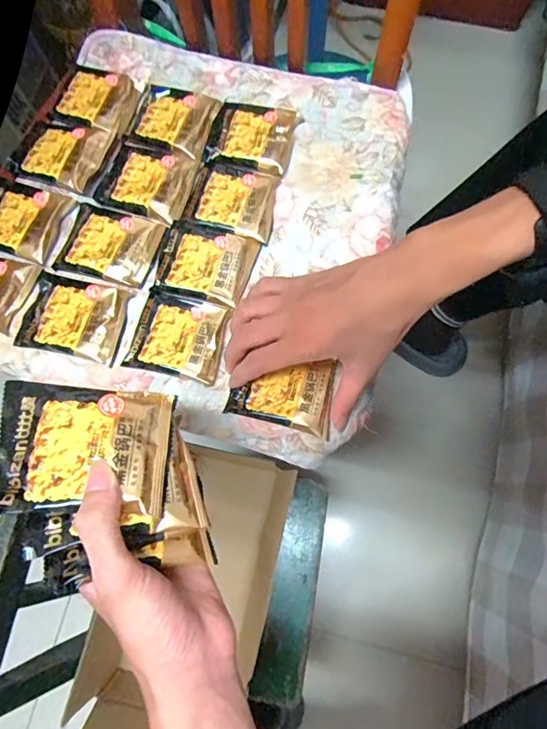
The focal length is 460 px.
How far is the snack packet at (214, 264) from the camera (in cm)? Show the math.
Edge pixels: (162, 249), (250, 275)
True size ≈ 8.8 cm
Apparent size = √((250 − 162)² + (275 − 249)²) = 92 px
Distance = focal length × true size ÷ apparent size = 460 × 8.8 ÷ 92 = 44.0 cm
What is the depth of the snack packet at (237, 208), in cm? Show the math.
Edge pixels: (191, 196), (273, 223)
True size ≈ 8.7 cm
Apparent size = √((273 − 191)² + (223 − 196)²) = 86 px
Distance = focal length × true size ÷ apparent size = 460 × 8.7 ÷ 86 = 46.5 cm
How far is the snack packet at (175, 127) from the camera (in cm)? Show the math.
Edge pixels: (139, 108), (210, 130)
True size ≈ 7.9 cm
Apparent size = √((210 − 139)² + (130 − 108)²) = 74 px
Distance = focal length × true size ÷ apparent size = 460 × 7.9 ÷ 74 = 49.1 cm
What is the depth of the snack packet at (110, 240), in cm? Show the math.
Edge pixels: (68, 236), (156, 256)
True size ≈ 8.8 cm
Apparent size = √((156 − 68)² + (256 − 236)²) = 90 px
Distance = focal length × true size ÷ apparent size = 460 × 8.8 ÷ 90 = 45.0 cm
